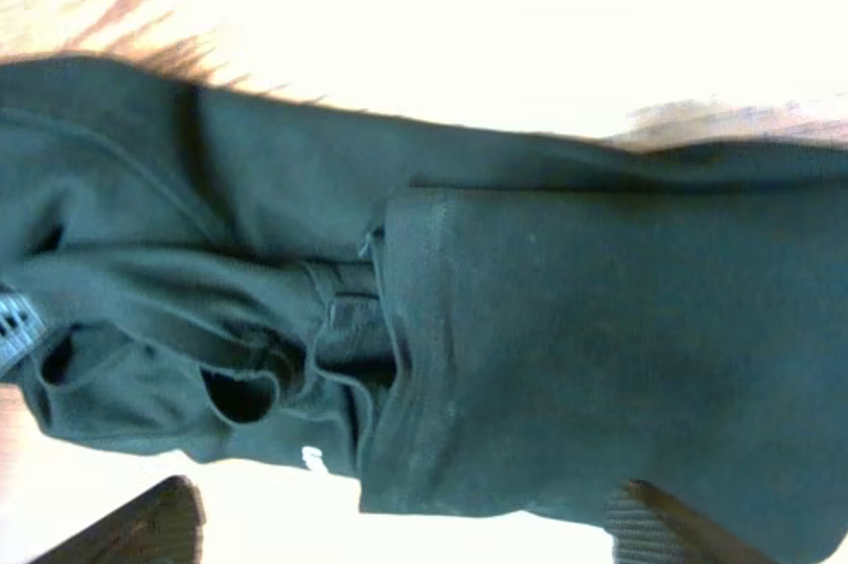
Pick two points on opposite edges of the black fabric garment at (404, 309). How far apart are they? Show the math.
True size ~ 16.3 cm
Edges: (381, 510), (426, 125)
Size in pixels = sqrt((426 - 381)**2 + (510 - 125)**2) = 388 px
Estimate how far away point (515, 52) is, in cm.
19.6
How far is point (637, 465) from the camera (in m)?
0.21
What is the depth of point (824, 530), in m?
0.21
